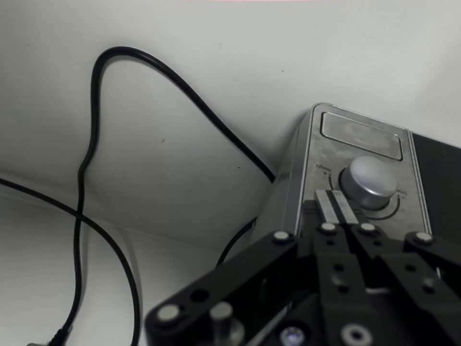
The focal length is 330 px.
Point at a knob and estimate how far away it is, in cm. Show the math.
Pixel: (372, 179)
Opposite edges: (346, 167), (391, 197)
Apparent size = √((391 - 346)² + (197 - 167)²) = 54 px
True size ≈ 3.0 cm
Depth = focal length × true size / apparent size = 330 × 3.0 / 54 = 18.3 cm
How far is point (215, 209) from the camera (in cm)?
40.1
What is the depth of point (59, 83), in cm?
29.8
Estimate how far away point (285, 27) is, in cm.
22.6
